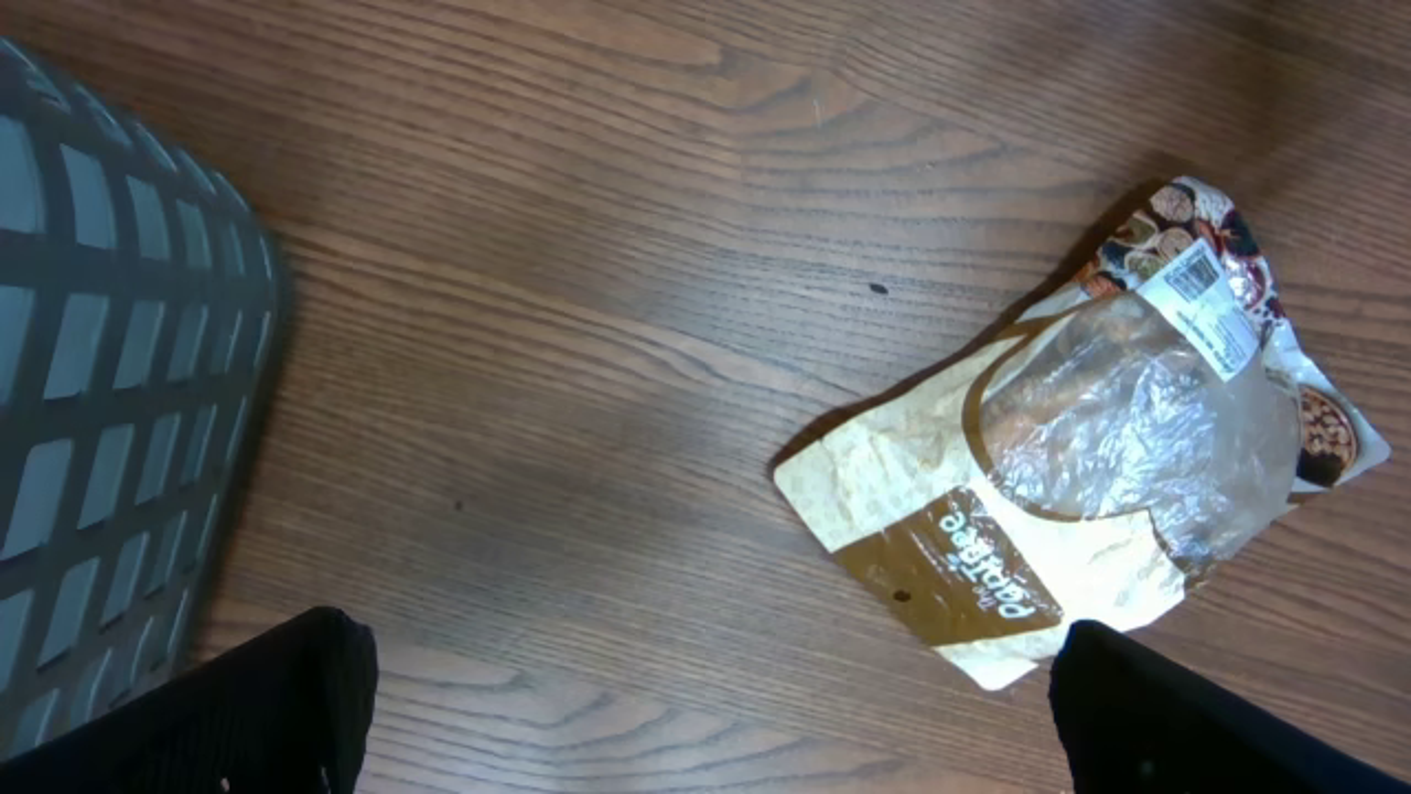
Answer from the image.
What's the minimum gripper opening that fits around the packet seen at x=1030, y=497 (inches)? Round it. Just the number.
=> 5
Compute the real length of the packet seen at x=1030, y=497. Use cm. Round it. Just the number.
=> 20
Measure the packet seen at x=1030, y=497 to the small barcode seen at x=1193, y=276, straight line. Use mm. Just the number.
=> 113
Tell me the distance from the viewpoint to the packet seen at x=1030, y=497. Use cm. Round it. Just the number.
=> 28
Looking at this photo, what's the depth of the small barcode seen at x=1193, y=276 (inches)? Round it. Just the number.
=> 11
